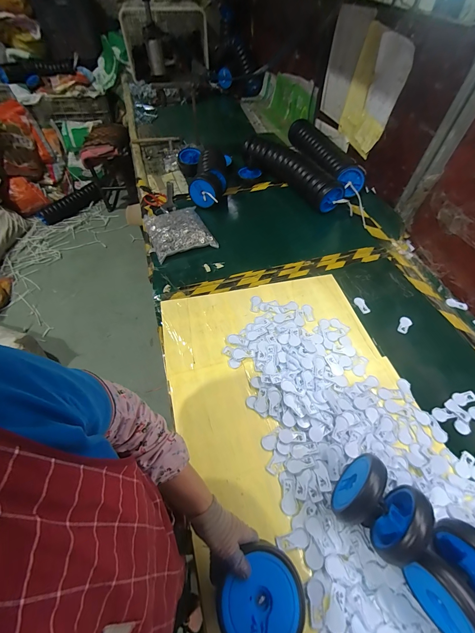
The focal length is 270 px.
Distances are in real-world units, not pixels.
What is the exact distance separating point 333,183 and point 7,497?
1278 mm

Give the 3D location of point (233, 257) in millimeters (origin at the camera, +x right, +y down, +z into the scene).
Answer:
(-14, -227, 1026)

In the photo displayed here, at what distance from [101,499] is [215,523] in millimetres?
248

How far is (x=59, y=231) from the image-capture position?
2165mm

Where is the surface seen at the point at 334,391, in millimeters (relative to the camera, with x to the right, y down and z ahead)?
(254, 197, 708)

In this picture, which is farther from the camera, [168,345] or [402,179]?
[402,179]

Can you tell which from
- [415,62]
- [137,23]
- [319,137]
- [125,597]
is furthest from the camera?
[137,23]

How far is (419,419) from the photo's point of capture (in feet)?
2.24

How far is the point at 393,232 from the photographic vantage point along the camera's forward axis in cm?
108.9

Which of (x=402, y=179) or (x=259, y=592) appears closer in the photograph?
(x=259, y=592)

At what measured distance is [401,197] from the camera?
1.00 metres

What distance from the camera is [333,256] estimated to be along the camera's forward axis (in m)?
1.02

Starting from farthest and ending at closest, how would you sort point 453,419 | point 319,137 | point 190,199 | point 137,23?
point 137,23
point 319,137
point 190,199
point 453,419

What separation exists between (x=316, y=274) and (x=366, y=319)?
23.2cm

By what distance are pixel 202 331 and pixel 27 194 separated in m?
2.36

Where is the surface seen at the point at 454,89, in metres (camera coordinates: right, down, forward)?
(0.633, -0.662, 0.784)

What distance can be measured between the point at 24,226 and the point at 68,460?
2.57 metres

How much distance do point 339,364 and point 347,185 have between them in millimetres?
882

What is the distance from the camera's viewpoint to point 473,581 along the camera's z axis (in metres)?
0.45

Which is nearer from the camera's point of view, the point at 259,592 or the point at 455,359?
the point at 259,592

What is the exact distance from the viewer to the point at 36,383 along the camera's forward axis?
24.0 centimetres

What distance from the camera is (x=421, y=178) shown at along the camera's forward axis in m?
0.92

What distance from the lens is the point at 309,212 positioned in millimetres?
1207
